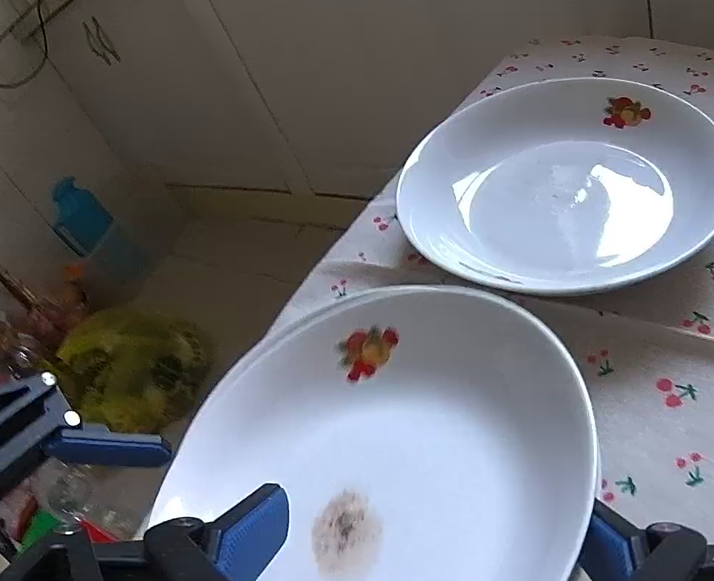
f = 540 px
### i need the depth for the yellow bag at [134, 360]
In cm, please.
Around 106.4 centimeters.

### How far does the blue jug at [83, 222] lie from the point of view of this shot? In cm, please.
The camera is 141.3 centimeters from the blue jug at [83, 222].

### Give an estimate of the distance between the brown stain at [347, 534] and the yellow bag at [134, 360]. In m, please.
Looks like 0.980 meters.

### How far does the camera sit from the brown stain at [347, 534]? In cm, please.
Maybe 20.1 centimeters.

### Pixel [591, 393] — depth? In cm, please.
20.5 centimeters or so.

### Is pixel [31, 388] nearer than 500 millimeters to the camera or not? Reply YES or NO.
YES

